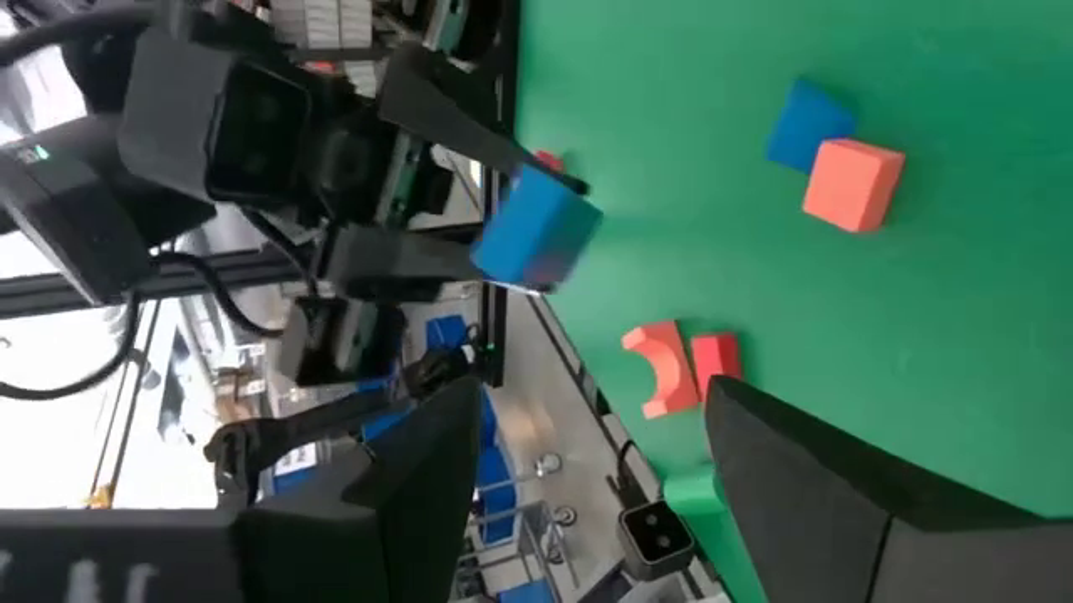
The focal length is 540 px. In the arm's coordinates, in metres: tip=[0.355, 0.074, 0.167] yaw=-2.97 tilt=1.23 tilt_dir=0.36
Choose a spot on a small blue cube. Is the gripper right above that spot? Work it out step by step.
Small blue cube: pixel (808, 121)
Going straight down, the gripper lands: right of the image
Error right in the image ≈ -0.112 m
Error up in the image ≈ 0.021 m
Image right, in the arm's axes = (cos(yaw), sin(yaw)) = (cos(-2.97), sin(-2.97)) = (-0.985, -0.171)
Image up, in the arm's axes = (-sin(yaw), cos(yaw)) = (0.171, -0.985)
Move = error right × image right + error up × image up = -0.112 × (-0.985, -0.171) + 0.021 × (0.171, -0.985) = (0.114, -0.002) m
Goal = tip + move = (0.355, 0.074) + (0.114, -0.002) = (0.469, 0.072) m
Length of the move = √(0.114² + (-0.002)²) = 0.114 m
Lined up (within 0.02 m)? 0.114 ≥ 0.02, so no
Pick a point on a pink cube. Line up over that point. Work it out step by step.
Pink cube: pixel (852, 181)
Going straight down, the gripper lands: right of the image
Error right in the image ≈ -0.080 m
Error up in the image ≈ 0.004 m
Image right, in the arm's axes = (cos(yaw), sin(yaw)) = (cos(-2.97), sin(-2.97)) = (-0.985, -0.171)
Image up, in the arm's axes = (-sin(yaw), cos(yaw)) = (0.171, -0.985)
Move = error right × image right + error up × image up = -0.080 × (-0.985, -0.171) + 0.004 × (0.171, -0.985) = (0.079, 0.010) m
Goal = tip + move = (0.355, 0.074) + (0.079, 0.010) = (0.434, 0.084) m
Length of the move = √(0.079² + 0.010²) = 0.080 m
Lined up before moving (within 0.02 m)? 0.080 ≥ 0.02, so no
